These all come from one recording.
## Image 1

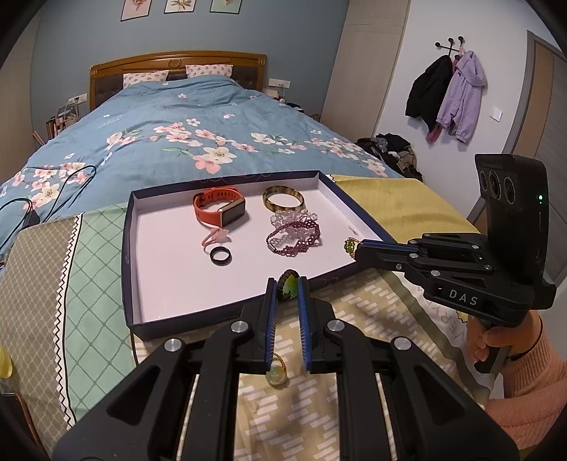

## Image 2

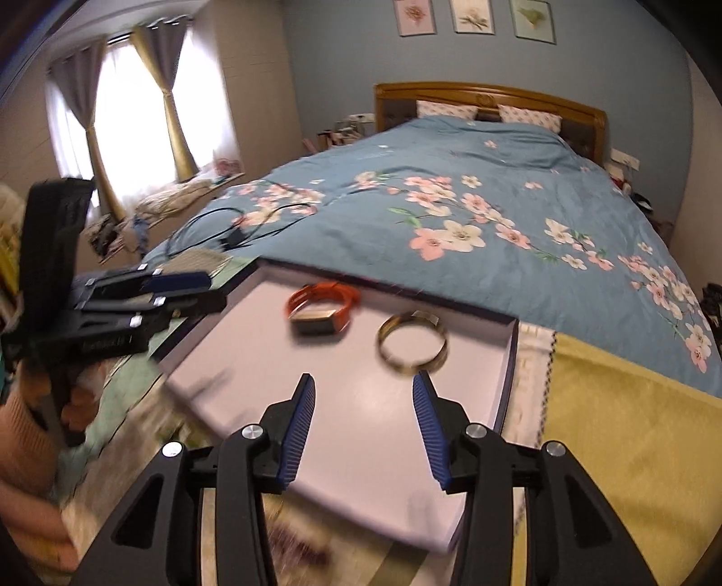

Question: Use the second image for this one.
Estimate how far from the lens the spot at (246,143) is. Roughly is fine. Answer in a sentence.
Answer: It's 1.96 metres away.

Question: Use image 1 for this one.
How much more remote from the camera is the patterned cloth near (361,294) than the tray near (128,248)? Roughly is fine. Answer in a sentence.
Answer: It's 0.05 metres farther away.

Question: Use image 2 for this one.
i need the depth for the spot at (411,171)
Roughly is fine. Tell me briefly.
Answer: Estimated at 0.73 metres.

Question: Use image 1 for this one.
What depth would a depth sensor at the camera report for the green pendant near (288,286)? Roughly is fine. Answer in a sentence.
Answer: That's 0.13 metres.

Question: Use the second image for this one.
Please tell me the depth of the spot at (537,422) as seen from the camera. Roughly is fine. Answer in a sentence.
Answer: It's about 0.17 metres away.

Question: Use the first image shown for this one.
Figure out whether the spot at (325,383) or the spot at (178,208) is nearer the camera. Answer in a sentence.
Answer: The spot at (325,383) sits closer.

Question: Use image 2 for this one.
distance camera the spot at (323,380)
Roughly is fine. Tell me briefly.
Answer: Maybe 0.22 metres.

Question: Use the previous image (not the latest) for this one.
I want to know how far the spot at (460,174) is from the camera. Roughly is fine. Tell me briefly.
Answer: Maybe 1.17 metres.

